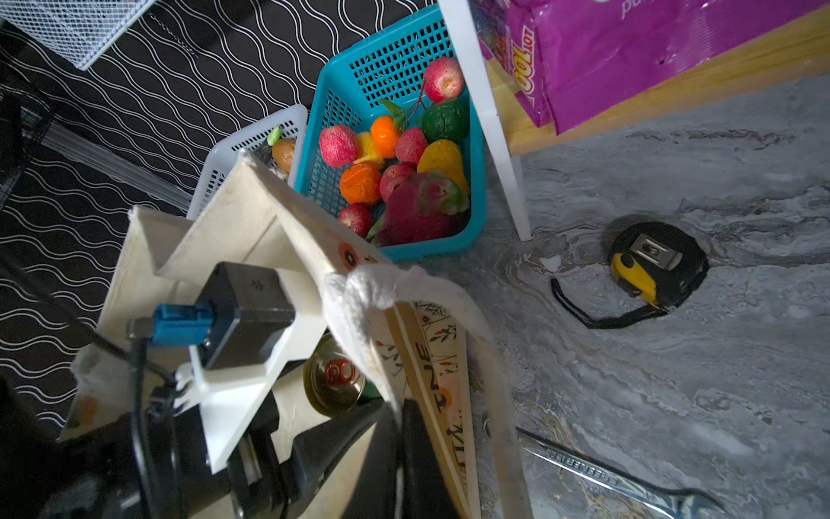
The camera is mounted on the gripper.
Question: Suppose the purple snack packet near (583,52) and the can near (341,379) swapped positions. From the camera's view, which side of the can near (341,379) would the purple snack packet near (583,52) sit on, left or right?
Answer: left

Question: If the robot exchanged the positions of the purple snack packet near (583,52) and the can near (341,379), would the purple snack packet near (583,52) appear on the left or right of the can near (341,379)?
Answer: left

